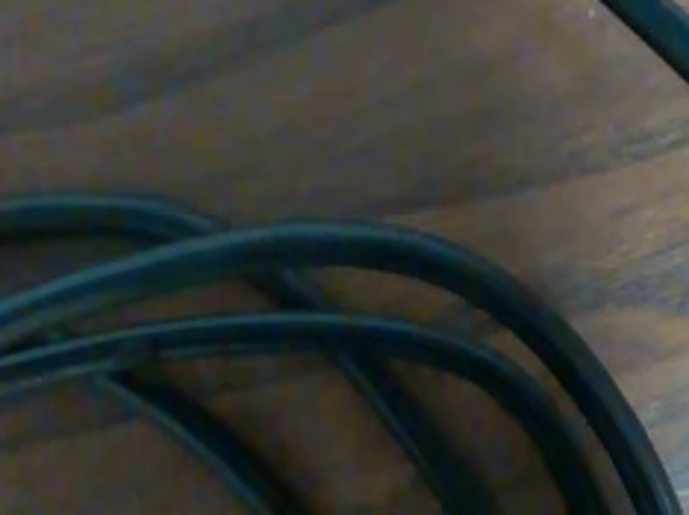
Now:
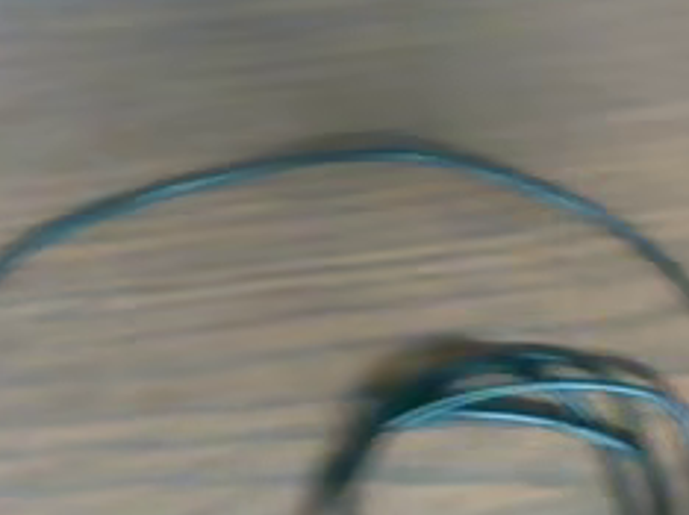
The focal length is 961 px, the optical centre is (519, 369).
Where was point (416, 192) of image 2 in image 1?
out of view
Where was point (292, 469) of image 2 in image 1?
out of view
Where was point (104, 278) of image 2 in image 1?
out of view
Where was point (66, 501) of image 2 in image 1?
out of view
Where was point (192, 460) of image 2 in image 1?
out of view
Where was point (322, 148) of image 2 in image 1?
out of view
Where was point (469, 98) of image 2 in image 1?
out of view
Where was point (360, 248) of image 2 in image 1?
out of view
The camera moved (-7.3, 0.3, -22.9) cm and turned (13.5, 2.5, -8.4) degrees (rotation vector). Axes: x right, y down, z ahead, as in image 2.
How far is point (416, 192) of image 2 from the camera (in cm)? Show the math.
In image 1: out of view, so can't triangulate
Depth: about 32.5 cm
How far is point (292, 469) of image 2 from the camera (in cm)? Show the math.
In image 1: out of view, so can't triangulate
Depth: about 30.4 cm
